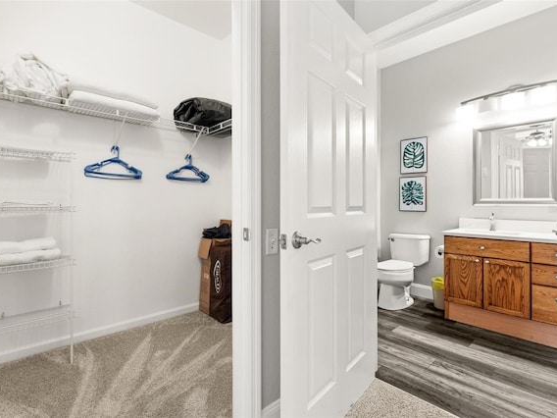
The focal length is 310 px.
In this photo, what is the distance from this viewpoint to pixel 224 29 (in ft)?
9.65

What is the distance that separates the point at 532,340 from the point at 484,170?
1582 millimetres

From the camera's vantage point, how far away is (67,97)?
2.12 meters

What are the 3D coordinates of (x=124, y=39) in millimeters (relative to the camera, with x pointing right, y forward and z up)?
(-1283, 2508, 1403)

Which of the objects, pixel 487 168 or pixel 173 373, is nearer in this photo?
pixel 173 373

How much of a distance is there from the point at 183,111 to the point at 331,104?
5.58 feet

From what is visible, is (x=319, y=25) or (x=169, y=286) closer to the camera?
(x=319, y=25)

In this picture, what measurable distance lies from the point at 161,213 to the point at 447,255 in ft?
8.78

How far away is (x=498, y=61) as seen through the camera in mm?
3034

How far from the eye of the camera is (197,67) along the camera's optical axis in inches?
117

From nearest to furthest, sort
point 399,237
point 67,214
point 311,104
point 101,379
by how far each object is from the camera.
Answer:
point 311,104 → point 101,379 → point 67,214 → point 399,237

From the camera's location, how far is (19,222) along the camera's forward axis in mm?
2063

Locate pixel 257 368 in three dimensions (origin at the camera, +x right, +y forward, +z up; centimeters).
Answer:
(-9, 136, -71)

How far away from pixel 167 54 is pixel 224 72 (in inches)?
22.2

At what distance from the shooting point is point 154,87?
2.70 metres

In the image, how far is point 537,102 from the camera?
9.36ft

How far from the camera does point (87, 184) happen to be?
7.73 feet

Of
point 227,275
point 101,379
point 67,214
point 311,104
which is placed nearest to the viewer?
point 311,104

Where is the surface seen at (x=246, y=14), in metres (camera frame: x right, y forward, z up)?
(-0.14, 1.30, 0.83)

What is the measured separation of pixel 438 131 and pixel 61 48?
11.8 feet

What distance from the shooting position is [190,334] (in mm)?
2462

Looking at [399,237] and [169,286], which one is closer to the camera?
[169,286]

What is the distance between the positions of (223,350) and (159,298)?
35.2 inches
